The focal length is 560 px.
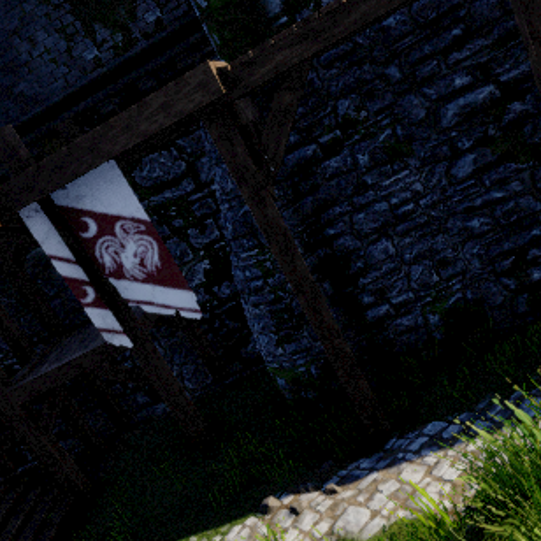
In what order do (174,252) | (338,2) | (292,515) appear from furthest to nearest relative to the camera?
(174,252), (292,515), (338,2)

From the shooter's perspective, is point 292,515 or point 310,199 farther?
point 310,199

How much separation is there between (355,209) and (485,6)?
142 inches

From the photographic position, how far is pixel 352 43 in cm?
958

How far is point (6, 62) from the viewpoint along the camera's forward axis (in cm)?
1229

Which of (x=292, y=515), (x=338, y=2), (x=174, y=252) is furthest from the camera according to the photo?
(x=174, y=252)

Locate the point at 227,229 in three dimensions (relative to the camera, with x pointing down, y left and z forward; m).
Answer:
(-0.70, 0.78, 10.44)

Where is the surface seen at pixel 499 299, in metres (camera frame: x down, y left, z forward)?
(0.55, -3.99, 9.72)

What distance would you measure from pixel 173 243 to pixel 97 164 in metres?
6.01

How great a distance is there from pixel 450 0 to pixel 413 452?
22.7 feet

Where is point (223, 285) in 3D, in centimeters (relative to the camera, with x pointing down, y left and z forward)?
(44, 115, 1404)

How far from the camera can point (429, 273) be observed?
388 inches

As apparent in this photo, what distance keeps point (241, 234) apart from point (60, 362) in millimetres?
4451

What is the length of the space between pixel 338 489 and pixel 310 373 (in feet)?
8.60

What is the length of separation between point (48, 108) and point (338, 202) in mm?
6821

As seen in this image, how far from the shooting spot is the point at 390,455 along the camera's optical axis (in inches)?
322

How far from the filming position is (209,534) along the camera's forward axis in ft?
27.7

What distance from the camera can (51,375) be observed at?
10869mm

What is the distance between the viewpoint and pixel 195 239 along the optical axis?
541 inches

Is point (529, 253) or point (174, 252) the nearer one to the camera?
point (529, 253)

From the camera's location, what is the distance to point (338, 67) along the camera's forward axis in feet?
31.6

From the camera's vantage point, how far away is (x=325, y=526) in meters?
7.35

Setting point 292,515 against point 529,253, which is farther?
point 529,253
